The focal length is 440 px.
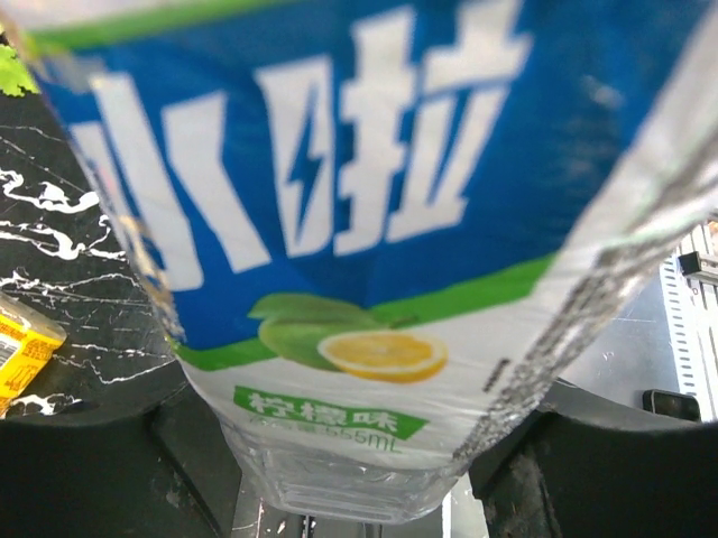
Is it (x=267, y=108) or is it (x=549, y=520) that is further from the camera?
(x=549, y=520)

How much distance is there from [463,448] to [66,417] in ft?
0.218

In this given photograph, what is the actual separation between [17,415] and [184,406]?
321 mm

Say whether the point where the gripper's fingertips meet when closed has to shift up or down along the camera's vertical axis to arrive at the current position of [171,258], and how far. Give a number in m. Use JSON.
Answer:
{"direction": "up", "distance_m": 0.021}

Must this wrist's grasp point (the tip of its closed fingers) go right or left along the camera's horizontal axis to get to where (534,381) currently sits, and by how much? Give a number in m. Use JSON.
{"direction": "right", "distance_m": 0.028}

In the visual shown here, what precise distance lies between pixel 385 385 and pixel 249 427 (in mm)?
34

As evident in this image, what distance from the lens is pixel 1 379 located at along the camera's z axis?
0.880 feet

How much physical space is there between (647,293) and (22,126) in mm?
718

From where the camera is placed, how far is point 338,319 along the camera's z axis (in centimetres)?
5.7

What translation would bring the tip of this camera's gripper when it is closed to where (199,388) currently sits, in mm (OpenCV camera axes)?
(-27, 1, -72)

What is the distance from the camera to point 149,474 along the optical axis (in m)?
0.066

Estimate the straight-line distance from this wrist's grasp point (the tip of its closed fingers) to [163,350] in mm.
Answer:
264

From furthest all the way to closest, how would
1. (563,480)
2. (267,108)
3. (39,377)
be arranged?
(39,377)
(563,480)
(267,108)

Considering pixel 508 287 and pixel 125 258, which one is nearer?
pixel 508 287

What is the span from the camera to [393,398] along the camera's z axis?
0.223 feet

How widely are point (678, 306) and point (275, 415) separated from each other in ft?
2.229

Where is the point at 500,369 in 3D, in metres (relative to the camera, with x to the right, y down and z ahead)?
(0.020, 0.014, 0.062)

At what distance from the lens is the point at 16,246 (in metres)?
0.338

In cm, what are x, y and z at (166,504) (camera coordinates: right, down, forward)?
(-3.2, 3.9, 7.2)

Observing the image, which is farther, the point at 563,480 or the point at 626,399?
the point at 626,399

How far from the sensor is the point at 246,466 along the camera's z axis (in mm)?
107

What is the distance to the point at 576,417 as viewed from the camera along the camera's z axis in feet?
0.235

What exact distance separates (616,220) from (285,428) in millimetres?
65

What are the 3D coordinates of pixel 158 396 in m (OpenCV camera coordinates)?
(-0.038, 0.023, 0.082)

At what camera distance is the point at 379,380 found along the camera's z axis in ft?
0.212

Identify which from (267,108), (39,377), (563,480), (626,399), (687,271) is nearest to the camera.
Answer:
(267,108)

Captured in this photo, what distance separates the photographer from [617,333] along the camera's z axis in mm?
534
